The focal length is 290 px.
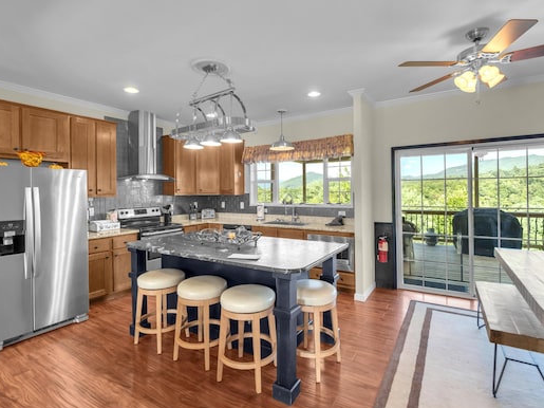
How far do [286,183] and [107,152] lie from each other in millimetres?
2861

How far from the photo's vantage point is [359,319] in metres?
3.31

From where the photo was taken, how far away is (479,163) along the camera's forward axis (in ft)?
12.4

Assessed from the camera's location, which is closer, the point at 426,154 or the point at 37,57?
the point at 37,57

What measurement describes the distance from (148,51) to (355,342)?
10.8 ft

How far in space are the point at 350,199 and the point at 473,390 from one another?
292cm

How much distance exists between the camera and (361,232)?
3.85m

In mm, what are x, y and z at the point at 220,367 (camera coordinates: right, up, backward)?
(-385, -1218, -2256)

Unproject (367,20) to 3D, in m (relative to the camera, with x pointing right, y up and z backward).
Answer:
(0.72, 1.38, -2.16)

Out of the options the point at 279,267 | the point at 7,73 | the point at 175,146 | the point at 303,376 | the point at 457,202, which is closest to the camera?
the point at 279,267

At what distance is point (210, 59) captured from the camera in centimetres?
278

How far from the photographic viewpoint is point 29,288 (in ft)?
9.64

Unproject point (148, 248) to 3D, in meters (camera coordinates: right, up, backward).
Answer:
(-1.10, -0.39, -2.66)

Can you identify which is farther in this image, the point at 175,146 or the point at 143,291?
the point at 175,146

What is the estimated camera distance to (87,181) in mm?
3709

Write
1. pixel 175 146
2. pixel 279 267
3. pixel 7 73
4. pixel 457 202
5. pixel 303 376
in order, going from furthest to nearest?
pixel 175 146, pixel 457 202, pixel 7 73, pixel 303 376, pixel 279 267

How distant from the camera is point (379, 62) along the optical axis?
2.89 metres

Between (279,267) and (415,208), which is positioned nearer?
(279,267)

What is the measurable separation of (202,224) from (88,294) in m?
2.21

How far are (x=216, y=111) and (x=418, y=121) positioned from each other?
285 centimetres

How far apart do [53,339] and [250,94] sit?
11.2 feet

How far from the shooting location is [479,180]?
3.80 metres

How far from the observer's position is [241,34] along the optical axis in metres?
2.35
